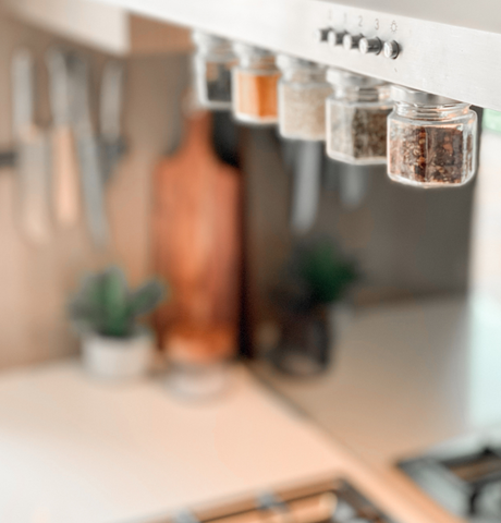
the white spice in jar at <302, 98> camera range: 1027 mm
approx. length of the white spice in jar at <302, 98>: 64 mm
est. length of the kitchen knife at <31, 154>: 274 mm
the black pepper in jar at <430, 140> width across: 66 mm
